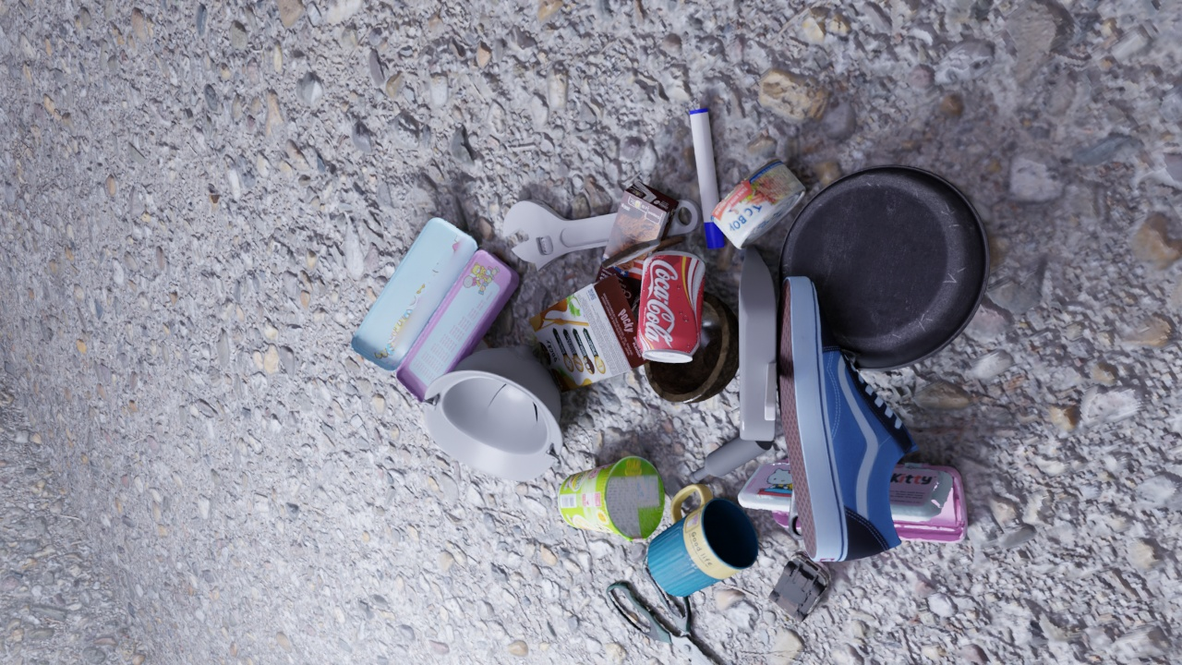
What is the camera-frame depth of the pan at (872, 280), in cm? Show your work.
Edges: (779, 268), (990, 268)
Real span across the view ≈ 19.1 cm
Apparent span = 990 − 779 = 211 px
Focal length ≈ 850 px
Distance from the camera = focal length × real span ÷ apparent span = 850 × 19.1 ÷ 211 = 76.9 cm
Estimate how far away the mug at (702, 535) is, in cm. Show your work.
Edges: (647, 568), (749, 517)
Real span across the view ≈ 13.1 cm
Apparent span = √((749 − 647)² + (568 − 517)²) = 114 px
Distance from the camera = focal length × real span ÷ apparent span = 850 × 13.1 ÷ 114 = 97.7 cm
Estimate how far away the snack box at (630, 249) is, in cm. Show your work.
Edges: (671, 197), (630, 306)
Real span across the view ≈ 12.8 cm
Apparent span = √((671 − 630)² + (306 − 197)²) = 116 px
Distance from the camera = focal length × real span ÷ apparent span = 850 × 12.8 ÷ 116 = 93.8 cm
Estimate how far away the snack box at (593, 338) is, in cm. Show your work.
Edges: (536, 340), (631, 293)
Real span across the view ≈ 12.2 cm
Apparent span = √((631 − 536)² + (340 − 293)²) = 106 px
Distance from the camera = focal length × real span ÷ apparent span = 850 × 12.2 ÷ 106 = 97.8 cm
